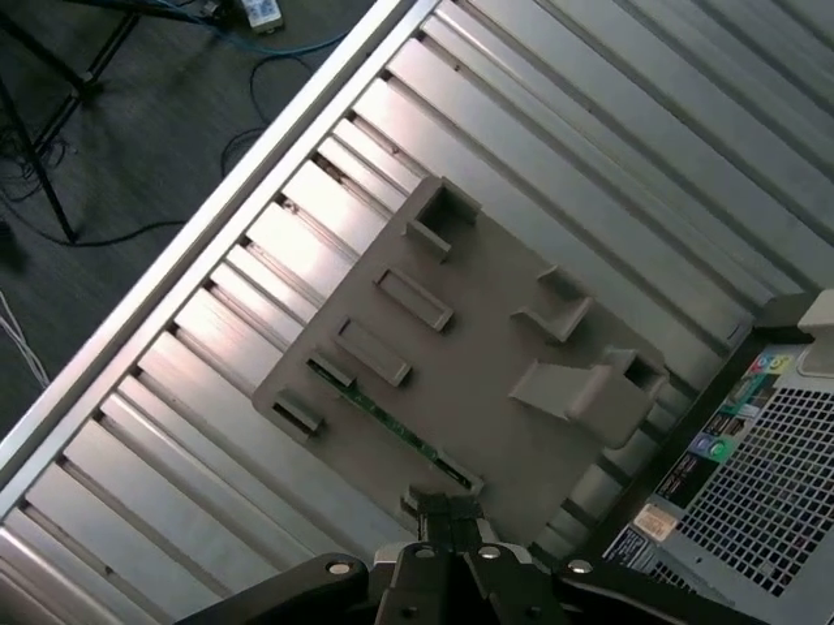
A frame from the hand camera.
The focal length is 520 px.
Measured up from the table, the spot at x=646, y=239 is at 0.0 centimeters.
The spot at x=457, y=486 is 2.4 centimeters above the table.
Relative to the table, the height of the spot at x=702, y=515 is 7.0 centimeters.
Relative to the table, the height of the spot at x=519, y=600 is 26.8 centimeters.
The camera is 36.8 centimeters above the table.
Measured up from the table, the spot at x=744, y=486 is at 8.3 centimeters.
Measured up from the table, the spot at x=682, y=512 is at 5.4 centimeters.
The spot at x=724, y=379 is 1.6 centimeters above the table.
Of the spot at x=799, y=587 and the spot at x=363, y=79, the spot at x=799, y=587 is higher.
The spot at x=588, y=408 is 14.4 centimeters above the table.
